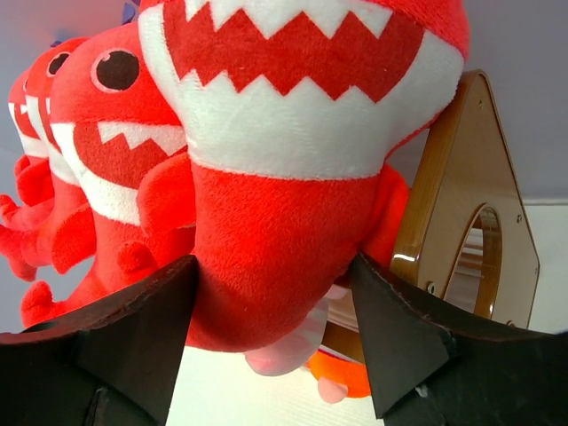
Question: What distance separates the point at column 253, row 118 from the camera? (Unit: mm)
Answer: 103 mm

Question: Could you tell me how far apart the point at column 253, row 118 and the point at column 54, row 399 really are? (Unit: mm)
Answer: 80 mm

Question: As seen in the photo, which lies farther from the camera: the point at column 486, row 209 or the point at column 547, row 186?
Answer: The point at column 547, row 186

